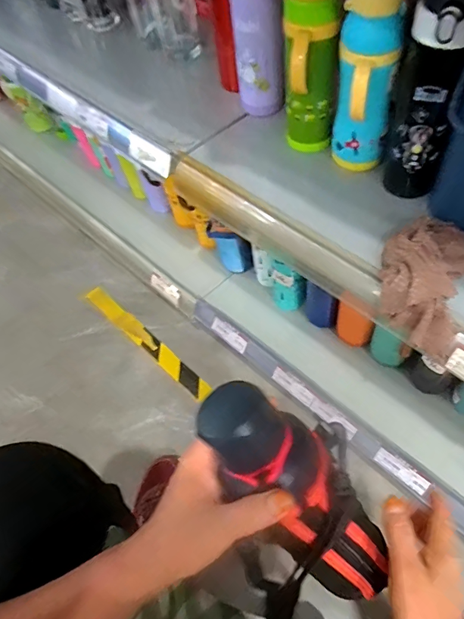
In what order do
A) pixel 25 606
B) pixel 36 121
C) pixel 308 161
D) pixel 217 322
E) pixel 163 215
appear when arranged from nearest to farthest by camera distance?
pixel 25 606
pixel 308 161
pixel 217 322
pixel 163 215
pixel 36 121

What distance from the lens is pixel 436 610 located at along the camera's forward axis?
257mm

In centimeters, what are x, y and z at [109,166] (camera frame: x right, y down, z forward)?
(-30.2, -35.7, 111.9)

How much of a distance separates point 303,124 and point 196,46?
352mm

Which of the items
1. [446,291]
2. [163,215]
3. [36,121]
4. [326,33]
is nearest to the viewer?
[446,291]

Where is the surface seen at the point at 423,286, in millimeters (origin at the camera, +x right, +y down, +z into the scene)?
(196, -23, 404)

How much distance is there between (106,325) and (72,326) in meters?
0.078

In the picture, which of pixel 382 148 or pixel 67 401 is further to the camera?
pixel 67 401

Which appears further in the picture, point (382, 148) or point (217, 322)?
point (217, 322)

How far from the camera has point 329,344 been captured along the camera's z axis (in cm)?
80.4

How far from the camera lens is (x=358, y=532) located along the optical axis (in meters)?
0.325

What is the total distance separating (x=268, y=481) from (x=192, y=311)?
2.155ft

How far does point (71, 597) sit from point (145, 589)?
0.050 meters

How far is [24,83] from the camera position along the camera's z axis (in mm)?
936

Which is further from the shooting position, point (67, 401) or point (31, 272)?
point (31, 272)

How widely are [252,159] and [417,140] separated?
0.281 meters

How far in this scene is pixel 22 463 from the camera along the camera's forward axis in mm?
411

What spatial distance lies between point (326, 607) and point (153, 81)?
39.41 inches

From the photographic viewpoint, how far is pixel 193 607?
1.698ft

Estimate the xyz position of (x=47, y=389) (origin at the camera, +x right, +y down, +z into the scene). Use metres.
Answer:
(-0.395, 0.179, 0.934)

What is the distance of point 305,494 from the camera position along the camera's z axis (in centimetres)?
26.0

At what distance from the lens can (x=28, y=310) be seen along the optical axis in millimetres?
1056

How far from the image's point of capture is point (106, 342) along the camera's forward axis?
0.972 metres
